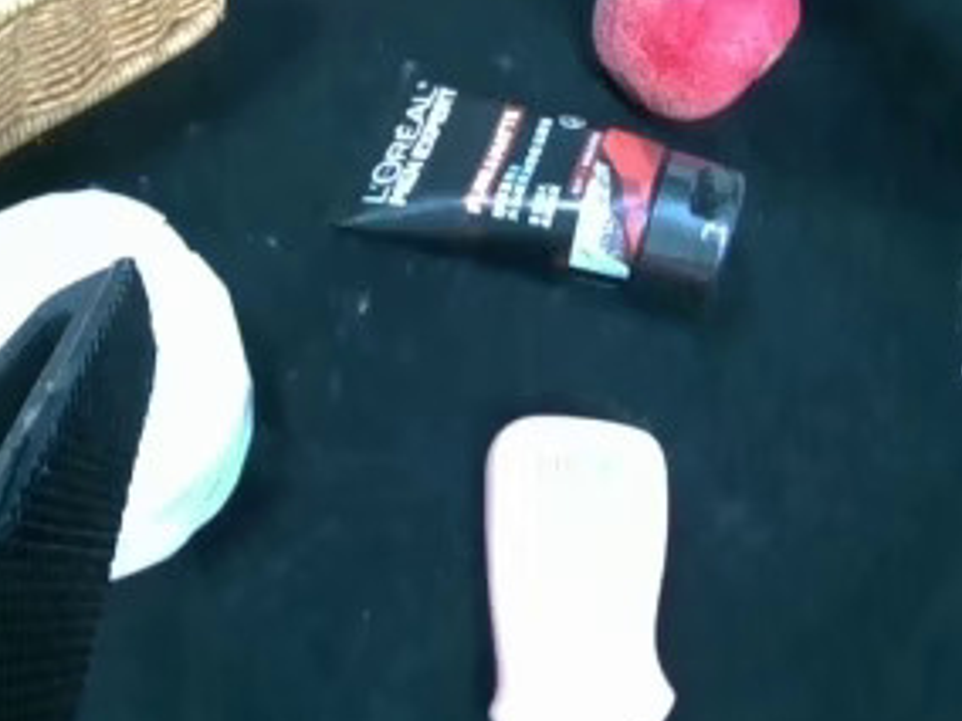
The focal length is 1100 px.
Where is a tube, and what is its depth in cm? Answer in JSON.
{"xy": [550, 191], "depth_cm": 35.3}
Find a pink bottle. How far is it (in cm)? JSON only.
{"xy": [574, 468], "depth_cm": 31.8}
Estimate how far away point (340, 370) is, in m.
0.343
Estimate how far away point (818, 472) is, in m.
0.372
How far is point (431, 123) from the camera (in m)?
0.379
